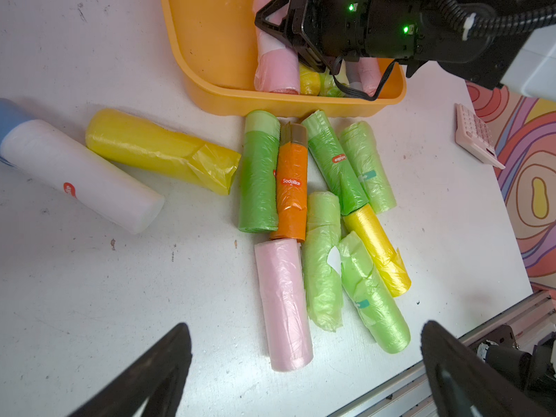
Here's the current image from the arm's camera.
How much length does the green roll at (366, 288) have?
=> 0.157m
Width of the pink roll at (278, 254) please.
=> 0.047m
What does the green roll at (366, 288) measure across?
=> 0.046m
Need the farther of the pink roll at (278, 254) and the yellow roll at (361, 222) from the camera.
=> the yellow roll
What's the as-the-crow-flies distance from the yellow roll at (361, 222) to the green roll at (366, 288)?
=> 0.084m
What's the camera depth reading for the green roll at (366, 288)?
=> 0.302m
